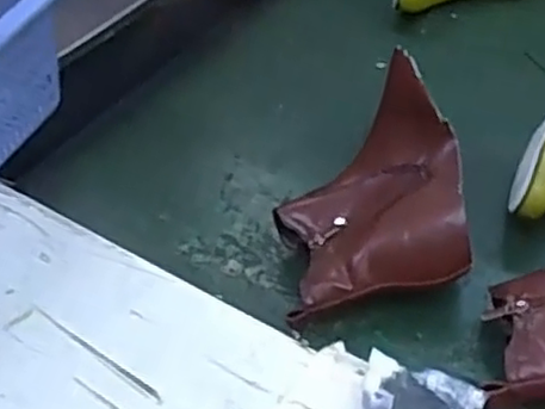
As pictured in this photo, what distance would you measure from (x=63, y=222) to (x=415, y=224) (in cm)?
30.5

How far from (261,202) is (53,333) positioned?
0.739 ft

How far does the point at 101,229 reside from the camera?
0.72 meters

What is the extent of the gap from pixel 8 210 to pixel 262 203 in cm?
22.3

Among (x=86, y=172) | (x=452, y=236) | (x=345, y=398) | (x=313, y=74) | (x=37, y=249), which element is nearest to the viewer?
(x=345, y=398)

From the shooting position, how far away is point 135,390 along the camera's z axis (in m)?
0.58

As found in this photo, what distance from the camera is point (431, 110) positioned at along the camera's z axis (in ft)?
2.16

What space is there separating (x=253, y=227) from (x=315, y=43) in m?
0.33

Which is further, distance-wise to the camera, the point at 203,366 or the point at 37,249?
the point at 37,249

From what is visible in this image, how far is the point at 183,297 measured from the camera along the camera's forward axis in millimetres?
630

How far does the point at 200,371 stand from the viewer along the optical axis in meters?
0.59

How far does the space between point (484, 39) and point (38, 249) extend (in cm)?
56.4

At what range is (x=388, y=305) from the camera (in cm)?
65.0

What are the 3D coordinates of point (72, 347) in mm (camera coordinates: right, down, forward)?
(-146, 104, 609)

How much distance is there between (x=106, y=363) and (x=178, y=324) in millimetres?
57

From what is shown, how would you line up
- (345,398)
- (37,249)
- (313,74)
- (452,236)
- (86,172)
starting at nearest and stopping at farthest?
(345,398), (452,236), (37,249), (86,172), (313,74)

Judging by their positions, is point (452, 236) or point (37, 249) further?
point (37, 249)

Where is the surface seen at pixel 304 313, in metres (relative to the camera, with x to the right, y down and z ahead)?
(0.026, 0.084, 0.631)

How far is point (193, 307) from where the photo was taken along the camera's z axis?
624 millimetres

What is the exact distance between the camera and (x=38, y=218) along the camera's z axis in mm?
710

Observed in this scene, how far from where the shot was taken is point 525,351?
549mm

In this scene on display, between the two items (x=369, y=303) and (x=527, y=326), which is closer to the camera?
(x=527, y=326)

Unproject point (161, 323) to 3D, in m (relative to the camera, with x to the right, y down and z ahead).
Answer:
(-0.082, 0.089, 0.617)
